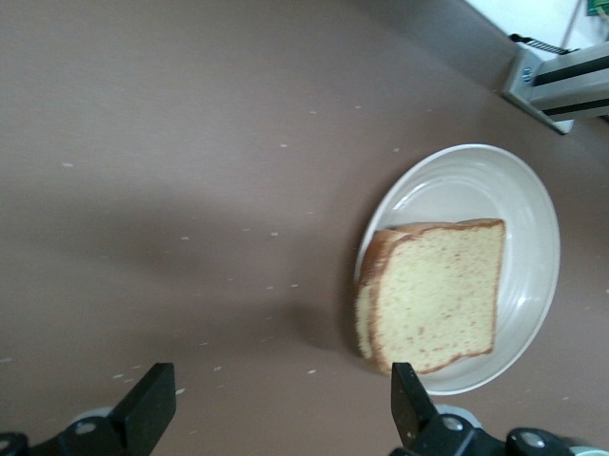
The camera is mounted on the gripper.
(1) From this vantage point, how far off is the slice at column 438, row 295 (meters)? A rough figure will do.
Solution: 0.26m
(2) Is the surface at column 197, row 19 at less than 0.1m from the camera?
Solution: no
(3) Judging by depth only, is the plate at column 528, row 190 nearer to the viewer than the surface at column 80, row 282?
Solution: no
